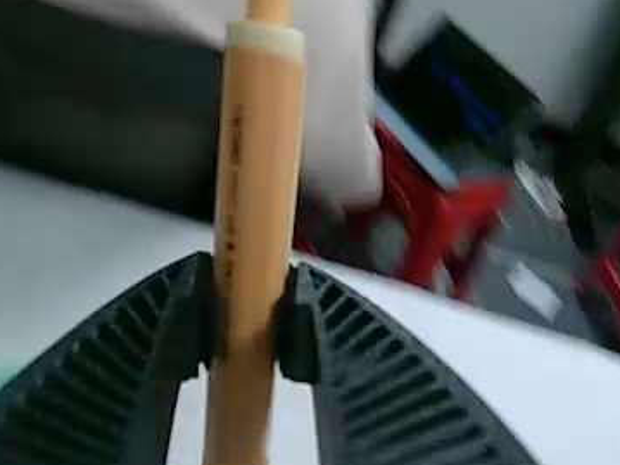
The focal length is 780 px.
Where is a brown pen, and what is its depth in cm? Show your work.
Position in the image: (263, 50)
Edges: (214, 256), (286, 260)
Apparent size = sqrt((286 - 214)**2 + (260 - 256)**2) = 72 px
True size ~ 1.2 cm
Distance from the camera = focal length * true size / apparent size = 780 * 1.2 / 72 = 13.0 cm
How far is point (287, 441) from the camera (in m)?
0.460
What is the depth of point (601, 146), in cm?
235.2
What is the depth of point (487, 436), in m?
0.088
